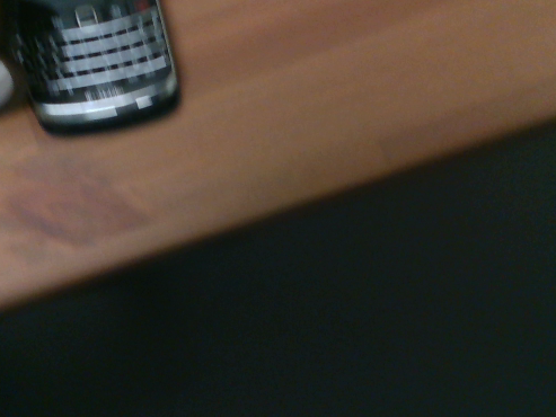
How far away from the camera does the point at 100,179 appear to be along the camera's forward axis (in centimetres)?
28.9

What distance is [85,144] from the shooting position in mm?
289

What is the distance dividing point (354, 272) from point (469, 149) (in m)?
0.081

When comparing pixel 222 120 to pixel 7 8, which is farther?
pixel 222 120

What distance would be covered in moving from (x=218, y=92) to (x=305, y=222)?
6.9 cm

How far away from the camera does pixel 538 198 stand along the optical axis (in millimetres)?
289

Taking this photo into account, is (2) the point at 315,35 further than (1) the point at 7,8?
Yes

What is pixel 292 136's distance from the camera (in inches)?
11.74

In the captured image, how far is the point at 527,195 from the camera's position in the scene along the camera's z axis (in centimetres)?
28.9

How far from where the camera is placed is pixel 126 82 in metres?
0.279

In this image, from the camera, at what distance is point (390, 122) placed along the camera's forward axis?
0.304 m

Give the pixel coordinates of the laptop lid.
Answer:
[346,327]

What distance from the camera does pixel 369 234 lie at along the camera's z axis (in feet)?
0.921

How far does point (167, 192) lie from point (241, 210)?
0.033 metres

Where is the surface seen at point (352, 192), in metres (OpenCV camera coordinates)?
(0.033, -0.007, 0.300)

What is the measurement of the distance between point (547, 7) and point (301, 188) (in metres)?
0.140

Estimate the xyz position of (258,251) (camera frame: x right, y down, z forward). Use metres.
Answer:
(-0.008, 0.018, 0.276)
